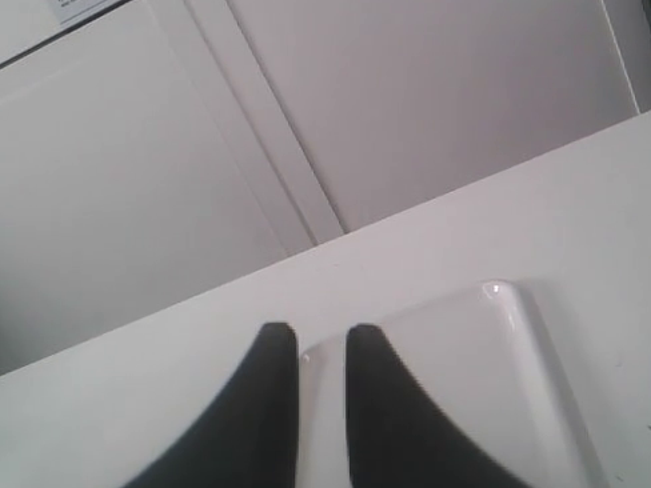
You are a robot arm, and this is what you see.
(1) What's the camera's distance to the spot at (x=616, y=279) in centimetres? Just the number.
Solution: 46.5
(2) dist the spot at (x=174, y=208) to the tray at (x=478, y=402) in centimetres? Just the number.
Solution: 90.8
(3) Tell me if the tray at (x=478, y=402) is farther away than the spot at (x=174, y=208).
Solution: Nope
